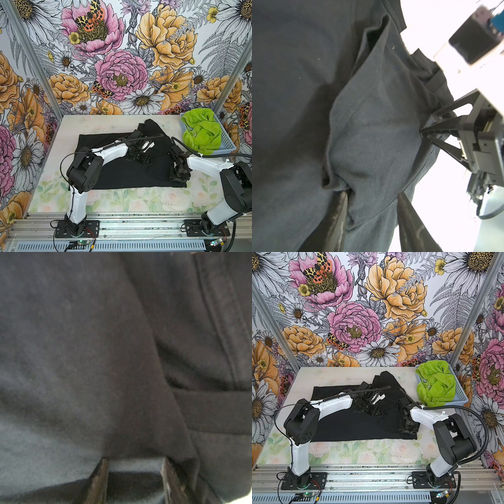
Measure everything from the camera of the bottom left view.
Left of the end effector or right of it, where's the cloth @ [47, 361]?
left
